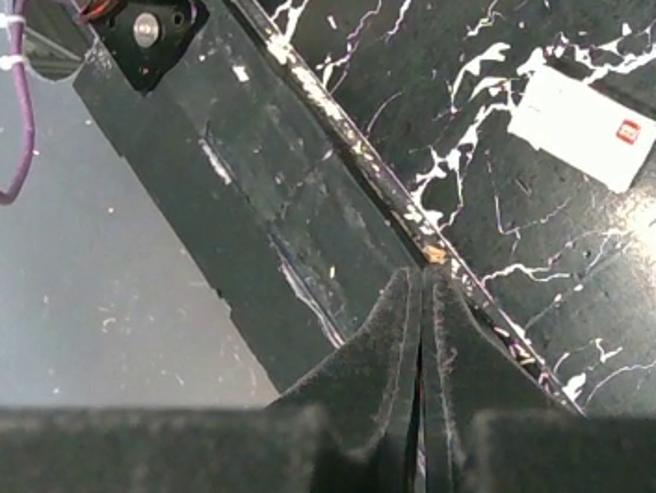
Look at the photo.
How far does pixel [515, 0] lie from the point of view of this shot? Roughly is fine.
0.31 metres
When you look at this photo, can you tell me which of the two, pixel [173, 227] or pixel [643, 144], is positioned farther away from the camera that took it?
Pixel [173, 227]
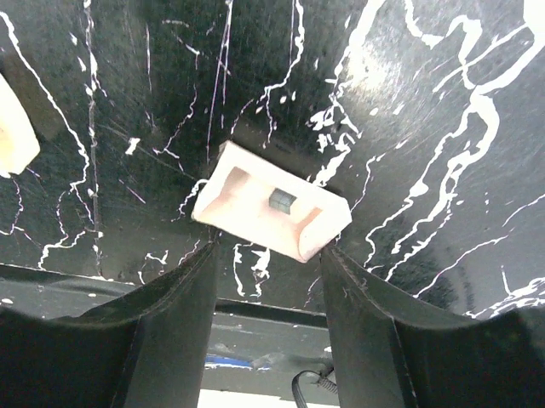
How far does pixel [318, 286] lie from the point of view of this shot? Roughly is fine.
0.18 metres
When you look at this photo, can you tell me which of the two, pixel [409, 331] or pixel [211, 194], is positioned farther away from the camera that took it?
Pixel [211, 194]
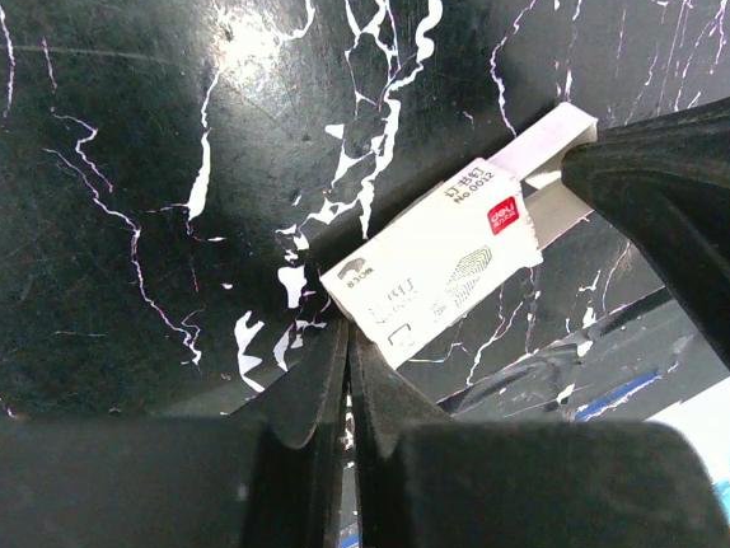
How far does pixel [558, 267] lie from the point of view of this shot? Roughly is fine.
0.18 metres
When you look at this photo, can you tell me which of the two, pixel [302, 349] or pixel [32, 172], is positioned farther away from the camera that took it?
Pixel [302, 349]
